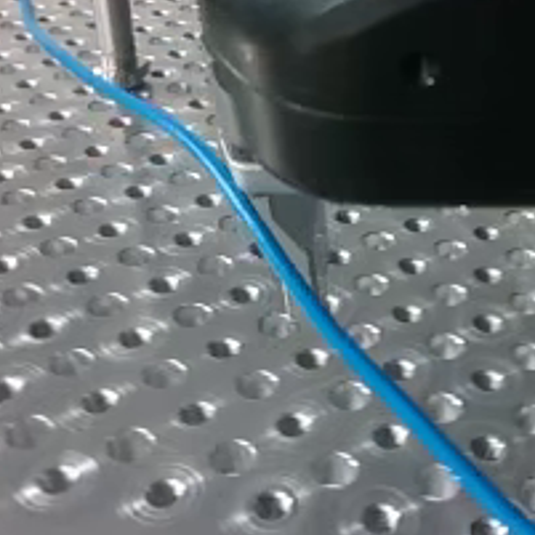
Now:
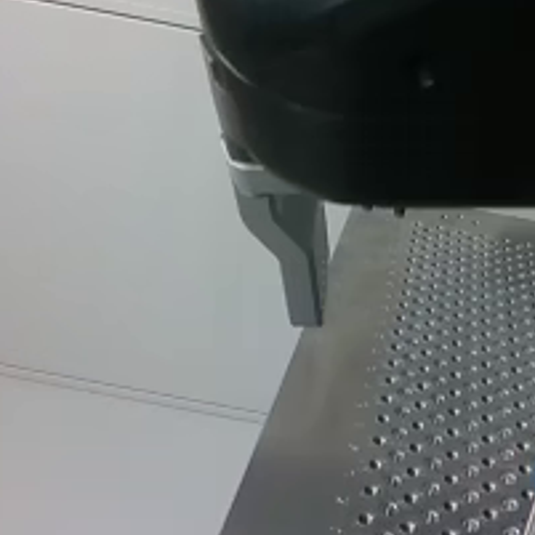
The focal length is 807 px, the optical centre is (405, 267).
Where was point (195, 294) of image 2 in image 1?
hidden
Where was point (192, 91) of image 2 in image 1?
out of view
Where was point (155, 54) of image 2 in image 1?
out of view
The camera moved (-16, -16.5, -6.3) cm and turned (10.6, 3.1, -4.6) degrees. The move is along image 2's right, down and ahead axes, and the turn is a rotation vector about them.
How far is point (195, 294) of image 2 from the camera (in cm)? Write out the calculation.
In image 1: hidden, so can't triangulate
Depth by eye ≈ 140.0 cm
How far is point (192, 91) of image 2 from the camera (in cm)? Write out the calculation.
In image 1: out of view, so can't triangulate
Depth by eye ≈ 123.6 cm
